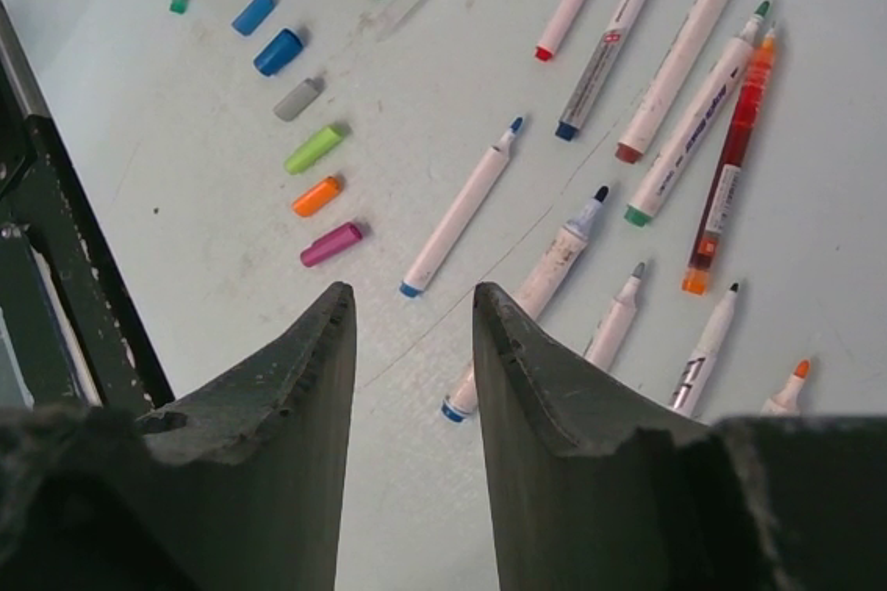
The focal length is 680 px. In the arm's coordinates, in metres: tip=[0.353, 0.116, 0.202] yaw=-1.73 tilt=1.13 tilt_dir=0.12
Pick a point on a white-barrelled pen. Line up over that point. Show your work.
White-barrelled pen: at (615, 324)
Where the gripper would land: (621, 313)
Offset right in the image ≈ -0.003 m
Offset up in the image ≈ -0.006 m
Image right, in the arm's axes = (cos(yaw), sin(yaw)) = (cos(-1.73), sin(-1.73)) = (-0.159, -0.987)
Image up, in the arm's axes = (-sin(yaw), cos(yaw)) = (0.987, -0.159)
Move = offset right × image right + offset up × image up = -0.003 × (-0.159, -0.987) + (-0.006) × (0.987, -0.159) = (-0.005, 0.004) m
Goal = tip + move = (0.353, 0.116) + (-0.005, 0.004) = (0.348, 0.120) m
Length of the move = √((-0.005)² + 0.004²) = 0.006 m
Lined up before moving (within 0.02 m)? 0.006 < 0.02, so yes
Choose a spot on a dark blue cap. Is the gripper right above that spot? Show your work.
Dark blue cap: at (283, 50)
Where the gripper would land: (621, 313)
Offset right in the image ≈ -0.200 m
Offset up in the image ≈ 0.169 m
Image right, in the arm's axes = (cos(yaw), sin(yaw)) = (cos(-1.73), sin(-1.73)) = (-0.159, -0.987)
Image up, in the arm's axes = (-sin(yaw), cos(yaw)) = (0.987, -0.159)
Move = offset right × image right + offset up × image up = -0.200 × (-0.159, -0.987) + 0.169 × (0.987, -0.159) = (0.199, 0.171) m
Goal = tip + move = (0.353, 0.116) + (0.199, 0.171) = (0.552, 0.287) m
Length of the move = √(0.199² + 0.171²) = 0.262 m
Lined up (within 0.02 m)? 0.262 ≥ 0.02, so no
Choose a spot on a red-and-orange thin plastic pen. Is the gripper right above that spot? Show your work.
Red-and-orange thin plastic pen: at (762, 60)
Where the gripper would land: (621, 313)
Offset right in the image ≈ 0.067 m
Offset up in the image ≈ 0.107 m
Image right, in the arm's axes = (cos(yaw), sin(yaw)) = (cos(-1.73), sin(-1.73)) = (-0.159, -0.987)
Image up, in the arm's axes = (-sin(yaw), cos(yaw)) = (0.987, -0.159)
Move = offset right × image right + offset up × image up = 0.067 × (-0.159, -0.987) + 0.107 × (0.987, -0.159) = (0.095, -0.083) m
Goal = tip + move = (0.353, 0.116) + (0.095, -0.083) = (0.448, 0.033) m
Length of the move = √(0.095² + (-0.083)²) = 0.126 m
Lined up (within 0.02 m)? 0.126 ≥ 0.02, so no
